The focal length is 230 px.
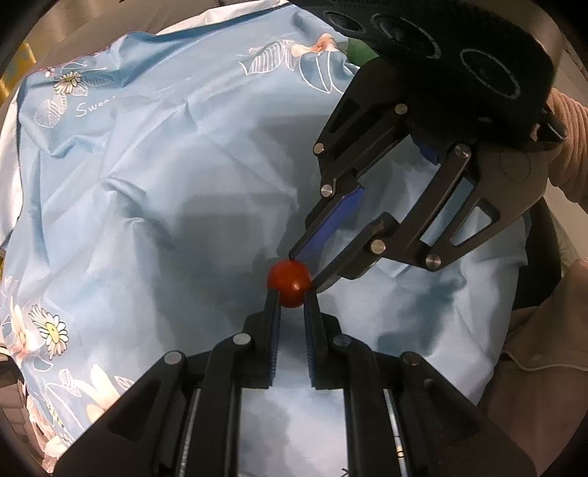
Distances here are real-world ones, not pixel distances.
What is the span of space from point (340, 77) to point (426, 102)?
190 millimetres

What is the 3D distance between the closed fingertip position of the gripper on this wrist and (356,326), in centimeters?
4.8

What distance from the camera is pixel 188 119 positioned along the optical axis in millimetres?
184

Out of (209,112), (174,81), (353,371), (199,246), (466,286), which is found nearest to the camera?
(353,371)

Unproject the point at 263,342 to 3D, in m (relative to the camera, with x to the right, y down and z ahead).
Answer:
(-0.012, 0.039, 0.078)

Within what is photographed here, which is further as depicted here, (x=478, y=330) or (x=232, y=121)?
(x=232, y=121)

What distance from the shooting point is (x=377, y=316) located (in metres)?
0.14

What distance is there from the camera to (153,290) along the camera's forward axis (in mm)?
133

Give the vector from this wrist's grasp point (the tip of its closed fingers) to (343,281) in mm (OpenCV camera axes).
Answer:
(34, -6, 20)

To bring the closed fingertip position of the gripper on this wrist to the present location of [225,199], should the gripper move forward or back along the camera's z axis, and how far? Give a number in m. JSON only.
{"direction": "forward", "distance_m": 0.041}

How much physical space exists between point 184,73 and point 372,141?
0.33 m

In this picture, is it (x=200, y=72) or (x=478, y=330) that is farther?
(x=200, y=72)

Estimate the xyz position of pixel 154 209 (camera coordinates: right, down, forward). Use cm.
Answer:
(-12.1, -2.6, 16.6)

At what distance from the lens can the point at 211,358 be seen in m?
0.07

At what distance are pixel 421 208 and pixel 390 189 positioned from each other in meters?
0.10

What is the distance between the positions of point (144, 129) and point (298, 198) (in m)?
0.17

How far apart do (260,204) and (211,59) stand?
30.5 cm

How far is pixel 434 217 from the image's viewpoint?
0.09 m

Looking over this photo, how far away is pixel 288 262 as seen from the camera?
0.436ft

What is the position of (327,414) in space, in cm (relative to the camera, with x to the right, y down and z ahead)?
(2.2, 11.5, 11.4)

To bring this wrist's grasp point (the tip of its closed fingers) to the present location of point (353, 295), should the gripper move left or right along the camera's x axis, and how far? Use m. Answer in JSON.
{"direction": "right", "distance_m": 0.040}

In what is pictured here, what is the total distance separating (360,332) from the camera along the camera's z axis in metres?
0.14

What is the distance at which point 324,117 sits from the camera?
0.21 meters

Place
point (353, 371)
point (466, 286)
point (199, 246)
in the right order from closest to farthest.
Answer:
point (353, 371), point (466, 286), point (199, 246)

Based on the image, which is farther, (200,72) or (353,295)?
(200,72)

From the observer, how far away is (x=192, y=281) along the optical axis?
13.9 cm

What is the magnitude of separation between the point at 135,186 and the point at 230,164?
9.4cm
